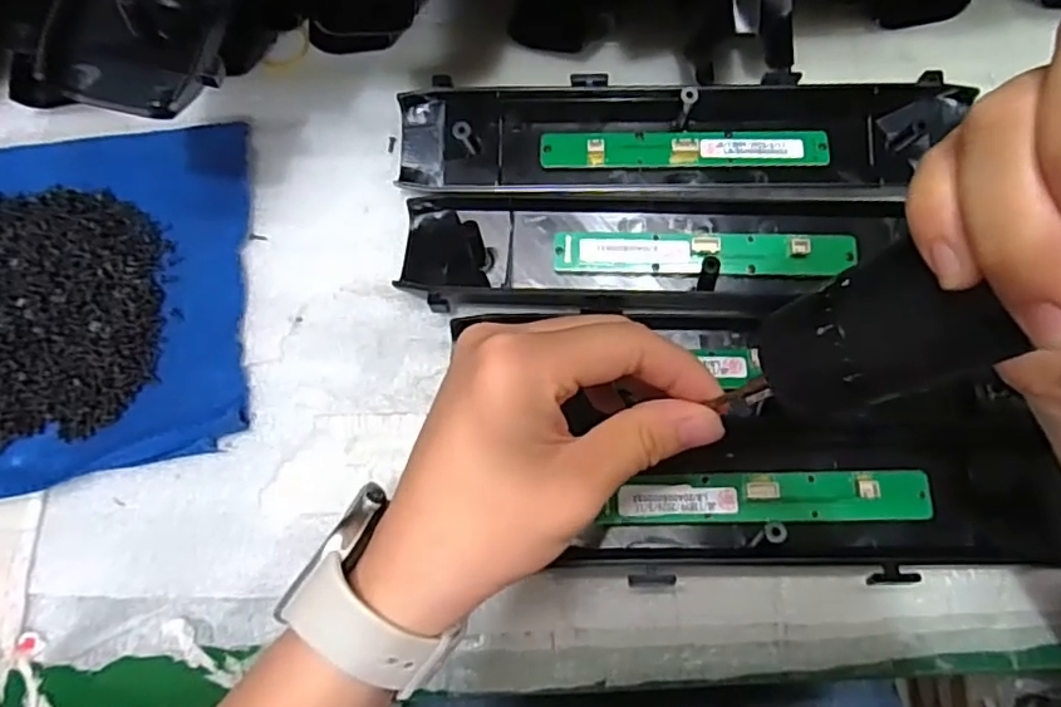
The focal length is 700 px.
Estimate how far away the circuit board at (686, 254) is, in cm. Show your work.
Endpoints: (552, 254), (858, 256)
Actual size ~ 14.1 cm
Size in the image = sqrt((858 - 552)**2 + (256 - 254)**2) = 306 px
Distance from the camera = focal length * actual size / size in the image = 700 * 14.1 / 306 = 32.3 cm
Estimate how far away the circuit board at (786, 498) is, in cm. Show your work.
Endpoints: (609, 502), (931, 496)
Actual size ~ 13.3 cm
Size in the image = sqrt((931 - 609)**2 + (502 - 496)**2) = 322 px
Distance from the camera = focal length * actual size / size in the image = 700 * 13.3 / 322 = 28.9 cm
